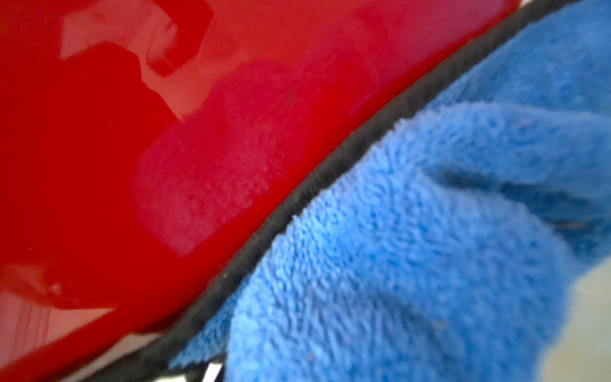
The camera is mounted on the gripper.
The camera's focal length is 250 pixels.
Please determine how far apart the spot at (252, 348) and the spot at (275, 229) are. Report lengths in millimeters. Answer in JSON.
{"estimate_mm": 29}
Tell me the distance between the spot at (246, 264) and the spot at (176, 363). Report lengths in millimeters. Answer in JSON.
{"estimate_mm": 35}
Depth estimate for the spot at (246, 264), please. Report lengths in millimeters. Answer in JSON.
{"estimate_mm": 74}
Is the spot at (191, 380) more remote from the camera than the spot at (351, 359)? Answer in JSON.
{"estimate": true}
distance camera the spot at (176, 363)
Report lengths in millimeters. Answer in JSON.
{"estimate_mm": 74}
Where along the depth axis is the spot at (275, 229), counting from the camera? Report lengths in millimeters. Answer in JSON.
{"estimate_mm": 74}
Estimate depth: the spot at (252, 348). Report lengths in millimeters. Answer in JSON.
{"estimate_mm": 57}
